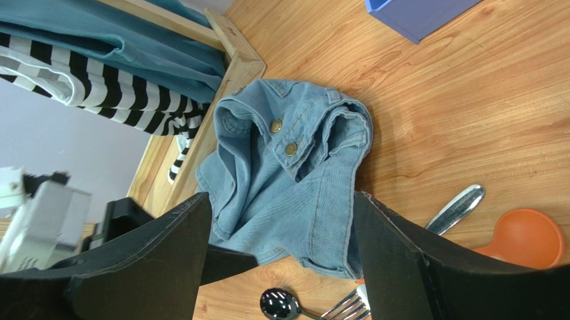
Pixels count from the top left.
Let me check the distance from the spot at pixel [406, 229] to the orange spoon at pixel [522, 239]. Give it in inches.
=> 6.8 inches
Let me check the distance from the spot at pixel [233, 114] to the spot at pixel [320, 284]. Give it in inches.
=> 9.1 inches
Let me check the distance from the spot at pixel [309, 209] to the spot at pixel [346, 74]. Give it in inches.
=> 6.5 inches
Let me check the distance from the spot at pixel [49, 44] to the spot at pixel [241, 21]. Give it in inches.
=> 14.0 inches
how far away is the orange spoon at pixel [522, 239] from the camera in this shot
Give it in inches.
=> 8.6 inches
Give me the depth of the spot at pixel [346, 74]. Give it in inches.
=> 15.4 inches
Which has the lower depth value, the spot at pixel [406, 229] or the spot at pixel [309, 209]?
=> The spot at pixel [406, 229]
